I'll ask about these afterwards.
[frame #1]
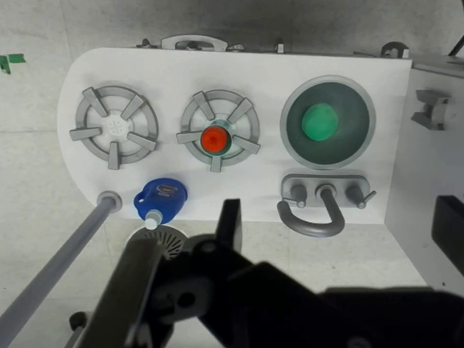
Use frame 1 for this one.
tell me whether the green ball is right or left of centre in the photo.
right
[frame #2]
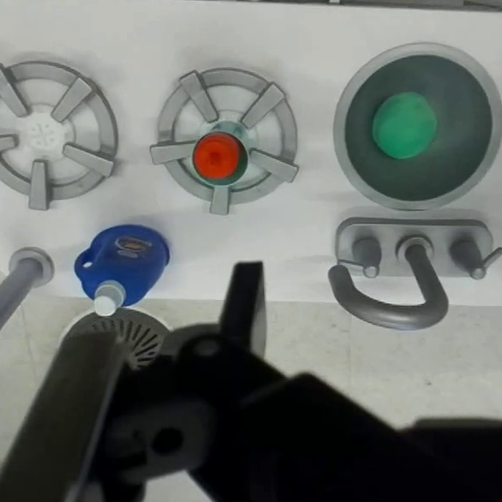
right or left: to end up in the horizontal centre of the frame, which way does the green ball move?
left
